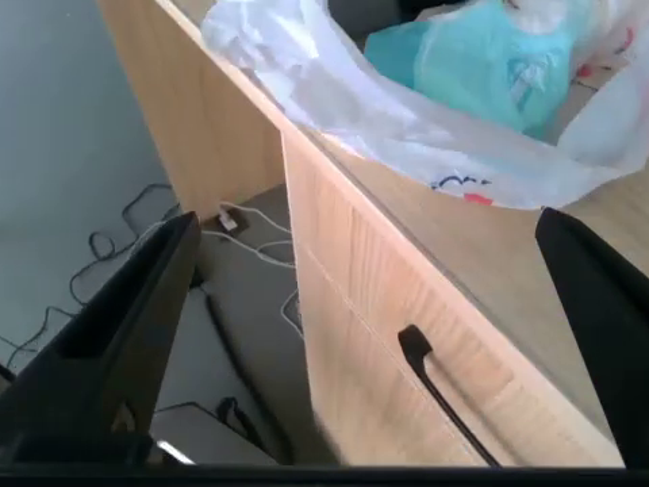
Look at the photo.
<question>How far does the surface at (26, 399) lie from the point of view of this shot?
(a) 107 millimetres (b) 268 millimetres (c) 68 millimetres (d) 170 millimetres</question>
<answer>c</answer>
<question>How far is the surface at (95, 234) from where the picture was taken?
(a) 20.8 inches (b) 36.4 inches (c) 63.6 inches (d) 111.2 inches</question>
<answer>c</answer>
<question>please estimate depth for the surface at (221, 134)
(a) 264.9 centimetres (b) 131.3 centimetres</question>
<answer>b</answer>
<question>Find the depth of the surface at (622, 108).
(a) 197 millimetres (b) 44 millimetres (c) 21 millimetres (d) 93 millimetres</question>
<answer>a</answer>
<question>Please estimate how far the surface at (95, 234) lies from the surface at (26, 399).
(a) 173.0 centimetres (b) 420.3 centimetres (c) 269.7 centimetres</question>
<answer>a</answer>
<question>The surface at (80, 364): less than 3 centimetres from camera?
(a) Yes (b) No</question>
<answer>b</answer>
